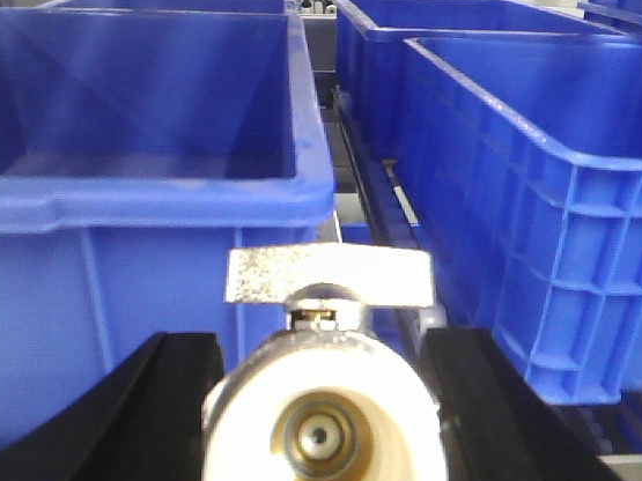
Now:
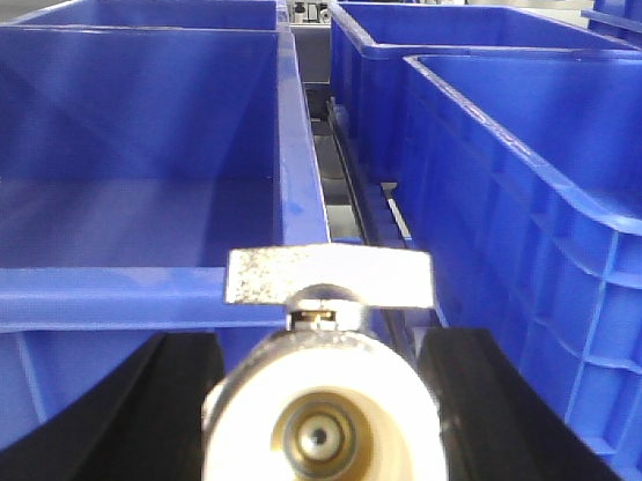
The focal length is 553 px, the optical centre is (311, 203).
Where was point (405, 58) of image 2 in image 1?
[405, 40]
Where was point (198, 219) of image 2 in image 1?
hidden
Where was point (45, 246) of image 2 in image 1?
hidden
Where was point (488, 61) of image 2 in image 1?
[484, 43]
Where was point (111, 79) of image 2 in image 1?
[132, 57]
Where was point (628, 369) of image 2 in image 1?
[589, 291]
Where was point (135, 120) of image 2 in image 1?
[154, 97]
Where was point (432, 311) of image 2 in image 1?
hidden
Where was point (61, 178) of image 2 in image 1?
[85, 151]
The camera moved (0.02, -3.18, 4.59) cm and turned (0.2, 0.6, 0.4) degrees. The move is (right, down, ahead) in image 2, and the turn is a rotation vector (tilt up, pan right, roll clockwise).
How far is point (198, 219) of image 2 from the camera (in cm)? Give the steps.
Match in image 1: hidden, so can't triangulate
Depth ~ 57.3 cm
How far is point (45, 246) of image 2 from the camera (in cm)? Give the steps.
Match in image 1: hidden, so can't triangulate
Depth ~ 52.8 cm
